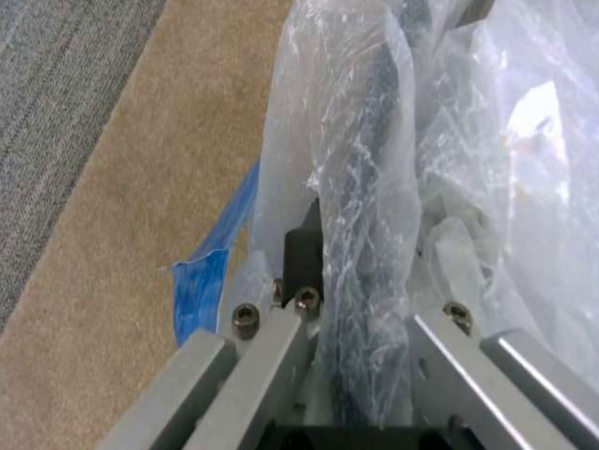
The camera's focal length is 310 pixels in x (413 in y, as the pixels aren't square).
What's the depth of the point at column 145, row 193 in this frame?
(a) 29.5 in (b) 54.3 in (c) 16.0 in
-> c
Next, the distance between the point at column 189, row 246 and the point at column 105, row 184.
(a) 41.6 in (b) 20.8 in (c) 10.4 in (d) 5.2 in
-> d
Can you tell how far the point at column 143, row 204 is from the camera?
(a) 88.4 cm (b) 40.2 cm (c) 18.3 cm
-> b
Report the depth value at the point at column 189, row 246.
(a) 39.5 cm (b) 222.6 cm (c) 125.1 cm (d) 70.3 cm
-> a
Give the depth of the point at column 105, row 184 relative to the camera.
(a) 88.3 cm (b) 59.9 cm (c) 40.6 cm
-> c
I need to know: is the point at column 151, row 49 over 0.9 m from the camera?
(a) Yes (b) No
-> b
